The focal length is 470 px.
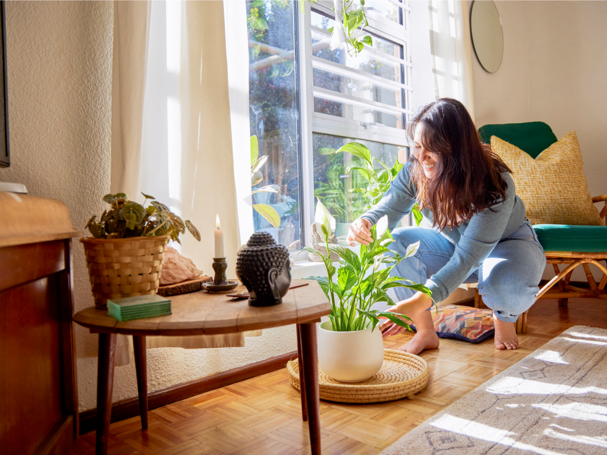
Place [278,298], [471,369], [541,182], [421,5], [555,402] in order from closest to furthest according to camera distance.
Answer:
[278,298] < [555,402] < [471,369] < [541,182] < [421,5]

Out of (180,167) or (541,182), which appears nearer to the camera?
(180,167)

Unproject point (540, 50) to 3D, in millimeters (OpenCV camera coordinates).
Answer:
(1733, -1293, 3407)

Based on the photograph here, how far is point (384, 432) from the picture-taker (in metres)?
1.13

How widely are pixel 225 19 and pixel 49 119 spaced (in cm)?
61

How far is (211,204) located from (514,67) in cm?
287

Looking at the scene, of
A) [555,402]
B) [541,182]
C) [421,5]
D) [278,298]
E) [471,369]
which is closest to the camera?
[278,298]

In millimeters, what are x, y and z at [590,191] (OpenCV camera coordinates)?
(1970, -249, 3204)

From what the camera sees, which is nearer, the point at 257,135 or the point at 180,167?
the point at 180,167

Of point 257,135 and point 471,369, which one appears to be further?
point 257,135

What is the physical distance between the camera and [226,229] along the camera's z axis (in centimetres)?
136

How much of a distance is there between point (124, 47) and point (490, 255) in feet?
4.65

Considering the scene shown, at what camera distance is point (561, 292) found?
8.00 feet

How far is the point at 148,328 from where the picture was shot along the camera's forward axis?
0.73 m

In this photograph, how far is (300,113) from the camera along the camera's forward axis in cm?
206

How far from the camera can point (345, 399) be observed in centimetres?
132

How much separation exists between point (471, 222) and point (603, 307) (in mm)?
1516

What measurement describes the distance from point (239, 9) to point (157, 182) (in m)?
0.61

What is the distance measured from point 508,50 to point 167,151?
288 centimetres

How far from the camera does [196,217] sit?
131 centimetres

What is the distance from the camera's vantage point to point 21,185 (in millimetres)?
813

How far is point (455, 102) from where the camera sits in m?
1.63

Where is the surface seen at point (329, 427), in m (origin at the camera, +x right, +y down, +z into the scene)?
(0.06, 0.50, 1.18)
